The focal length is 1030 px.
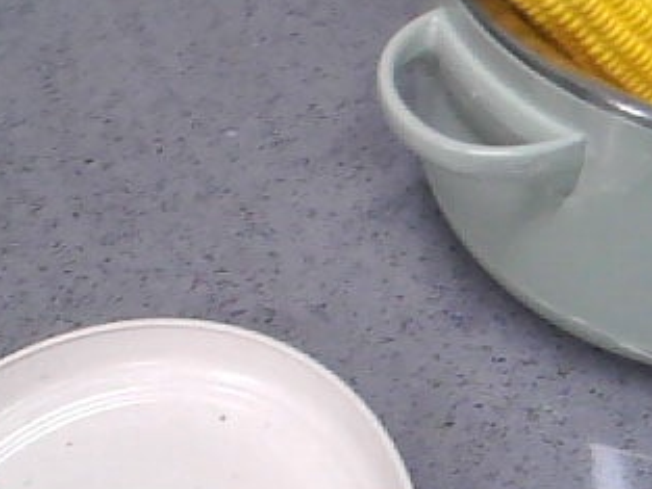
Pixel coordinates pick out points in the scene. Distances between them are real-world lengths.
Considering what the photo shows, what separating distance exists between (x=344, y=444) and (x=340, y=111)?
18.5cm

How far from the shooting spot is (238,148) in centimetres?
47.6

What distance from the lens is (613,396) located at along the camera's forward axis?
0.378 metres

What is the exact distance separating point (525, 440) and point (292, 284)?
116mm

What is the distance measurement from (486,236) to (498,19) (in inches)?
3.23

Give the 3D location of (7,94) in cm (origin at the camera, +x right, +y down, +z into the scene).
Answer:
(-14.9, -7.0, 51.0)

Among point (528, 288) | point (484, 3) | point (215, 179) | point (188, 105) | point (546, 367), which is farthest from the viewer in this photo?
point (188, 105)

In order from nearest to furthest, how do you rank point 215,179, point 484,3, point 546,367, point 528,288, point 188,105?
point 484,3 → point 528,288 → point 546,367 → point 215,179 → point 188,105

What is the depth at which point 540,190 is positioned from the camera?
1.062 feet

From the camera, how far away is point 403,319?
1.343ft

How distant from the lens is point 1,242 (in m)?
0.452

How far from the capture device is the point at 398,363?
1.302 feet

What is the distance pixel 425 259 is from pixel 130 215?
0.426 ft

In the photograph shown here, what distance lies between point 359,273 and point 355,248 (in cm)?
1.3

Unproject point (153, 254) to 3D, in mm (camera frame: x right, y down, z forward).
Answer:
(-72, 5, 441)

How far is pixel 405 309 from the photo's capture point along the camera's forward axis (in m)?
0.412

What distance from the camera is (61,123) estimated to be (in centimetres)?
49.5

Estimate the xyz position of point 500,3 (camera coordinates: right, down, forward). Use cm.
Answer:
(5.5, -7.6, 32.6)

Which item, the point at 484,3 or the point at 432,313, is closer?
the point at 484,3

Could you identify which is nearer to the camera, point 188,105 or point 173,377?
point 173,377

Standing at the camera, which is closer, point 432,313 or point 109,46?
point 432,313

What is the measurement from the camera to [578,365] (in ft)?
1.273
